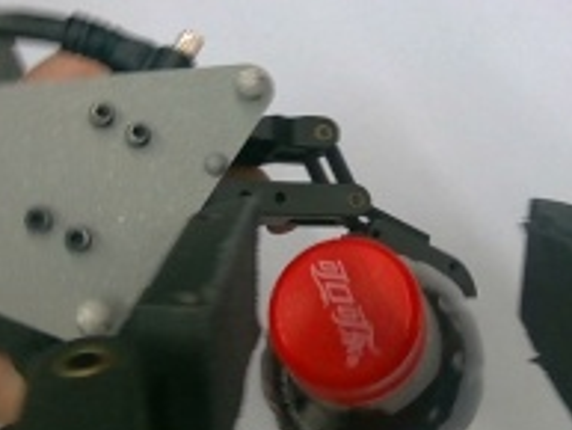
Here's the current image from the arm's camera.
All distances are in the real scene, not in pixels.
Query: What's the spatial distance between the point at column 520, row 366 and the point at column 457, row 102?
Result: Straight line: 147 mm.
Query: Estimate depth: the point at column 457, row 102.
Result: 354 mm or so.
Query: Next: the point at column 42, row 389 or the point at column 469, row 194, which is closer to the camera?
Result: The point at column 42, row 389 is nearer the lens.
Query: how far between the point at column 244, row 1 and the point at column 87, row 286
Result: Straight line: 307 mm.
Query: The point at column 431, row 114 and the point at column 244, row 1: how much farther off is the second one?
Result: 58 mm farther.
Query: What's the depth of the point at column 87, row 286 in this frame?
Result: 147 mm or so.
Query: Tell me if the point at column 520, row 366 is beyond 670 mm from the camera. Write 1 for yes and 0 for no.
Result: 0
